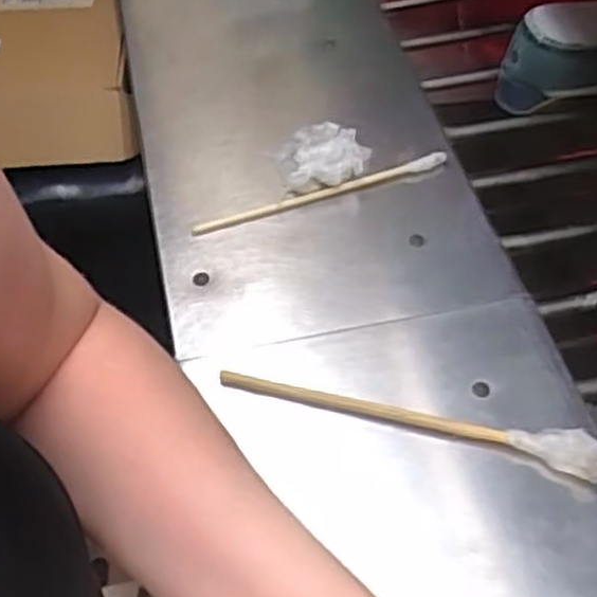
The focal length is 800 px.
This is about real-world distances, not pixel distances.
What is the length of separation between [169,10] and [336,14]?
0.16 metres

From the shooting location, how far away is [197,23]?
2.451 ft

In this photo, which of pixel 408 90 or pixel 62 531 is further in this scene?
pixel 408 90

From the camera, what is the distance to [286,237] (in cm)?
56.6

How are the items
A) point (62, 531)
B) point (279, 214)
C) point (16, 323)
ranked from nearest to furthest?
point (62, 531) < point (16, 323) < point (279, 214)

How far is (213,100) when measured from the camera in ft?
2.15

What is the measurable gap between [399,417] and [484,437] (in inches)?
1.94

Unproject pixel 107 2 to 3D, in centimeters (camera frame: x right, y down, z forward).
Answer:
(-20.2, -31.3, 81.5)

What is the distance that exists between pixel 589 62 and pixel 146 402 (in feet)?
1.61

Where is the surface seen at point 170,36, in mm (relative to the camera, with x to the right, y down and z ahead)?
(-115, -236, 698)

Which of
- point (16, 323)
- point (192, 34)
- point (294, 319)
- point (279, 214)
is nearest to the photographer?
point (16, 323)

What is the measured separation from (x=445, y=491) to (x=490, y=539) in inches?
1.34

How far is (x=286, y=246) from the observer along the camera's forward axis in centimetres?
56.1

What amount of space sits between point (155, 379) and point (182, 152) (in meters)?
0.28

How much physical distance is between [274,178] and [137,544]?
0.33m

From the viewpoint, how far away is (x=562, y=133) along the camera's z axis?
2.398ft

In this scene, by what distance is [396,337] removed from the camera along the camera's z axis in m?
0.52

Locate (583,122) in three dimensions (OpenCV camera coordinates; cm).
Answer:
(25.4, -15.9, 72.0)

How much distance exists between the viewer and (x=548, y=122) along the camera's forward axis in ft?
2.33

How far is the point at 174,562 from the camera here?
13.07 inches

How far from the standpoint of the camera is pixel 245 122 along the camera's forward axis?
0.64 metres

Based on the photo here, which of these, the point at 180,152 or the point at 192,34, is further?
the point at 192,34

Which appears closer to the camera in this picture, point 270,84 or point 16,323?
point 16,323
